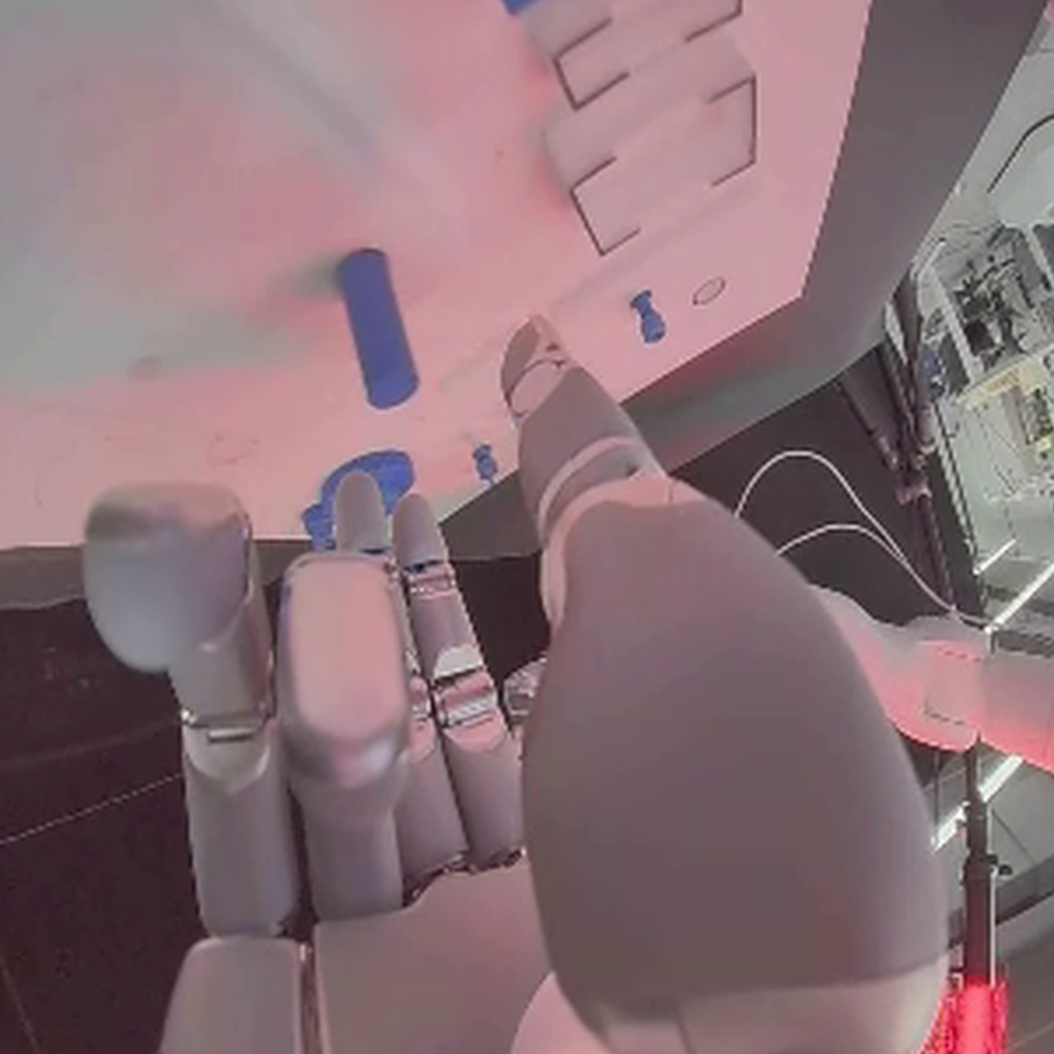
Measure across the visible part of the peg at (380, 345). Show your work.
Real span ≈ 4.6 cm
Edge pixels: (356, 250), (396, 406)
Span in the image = √((396 - 356)² + (406 - 250)²) = 161 px
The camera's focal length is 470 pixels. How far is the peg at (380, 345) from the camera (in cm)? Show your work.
Depth = focal length × real span / span in the image = 470 × 4.6 / 161 = 13.4 cm
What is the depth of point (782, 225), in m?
0.220
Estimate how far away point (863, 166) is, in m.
0.189
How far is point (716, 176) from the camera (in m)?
0.144
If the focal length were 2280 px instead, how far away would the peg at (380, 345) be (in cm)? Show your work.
Depth = focal length × real span / span in the image = 2280 × 4.6 / 161 = 65.1 cm
